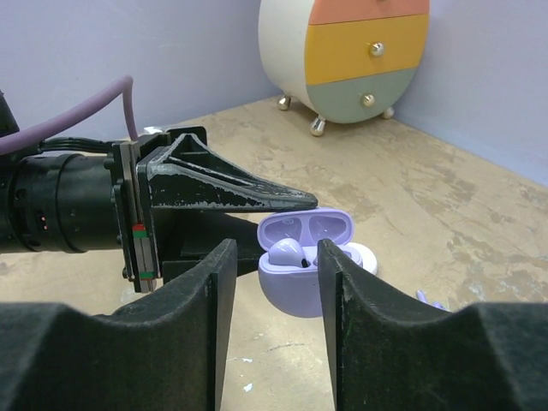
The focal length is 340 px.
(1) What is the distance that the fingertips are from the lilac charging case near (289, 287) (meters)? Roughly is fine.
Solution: 0.02 metres
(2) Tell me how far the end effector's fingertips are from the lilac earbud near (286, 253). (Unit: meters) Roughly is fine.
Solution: 0.01 metres
